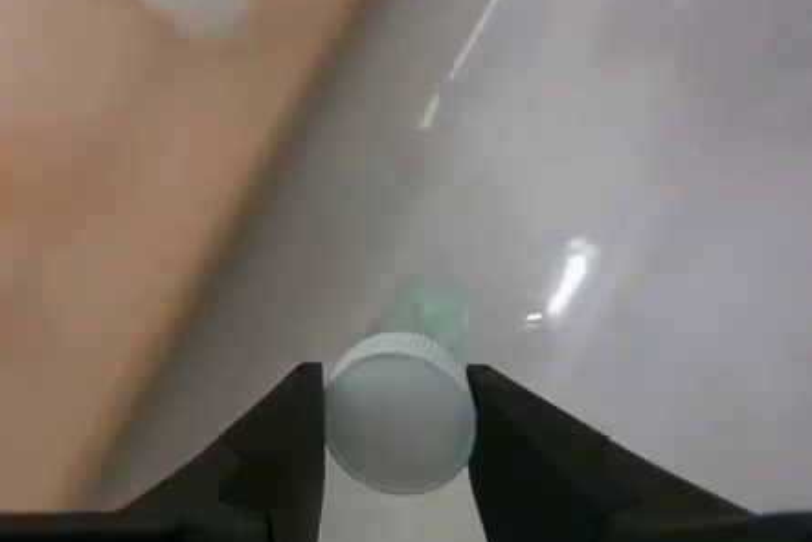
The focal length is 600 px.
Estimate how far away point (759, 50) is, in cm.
25.2
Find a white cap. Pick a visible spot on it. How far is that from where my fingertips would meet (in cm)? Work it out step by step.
Where the fingertips would meet: pixel (397, 391), depth ≈ 11.0 cm
White cap: pixel (399, 403), depth ≈ 9.8 cm
Ahead = object depth - fingertip depth = 9.8 - 11.0 = -1.2 cm
Right of the fingertips ≈ -0.1 cm
Down from the fingertips ≈ 0.0 cm
Total distance = √(ahead² + right² + down²) = √((-1.2)² + (-0.1)² + 0.0²) = 1.2 cm
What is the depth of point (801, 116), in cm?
25.0
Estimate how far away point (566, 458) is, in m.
0.07
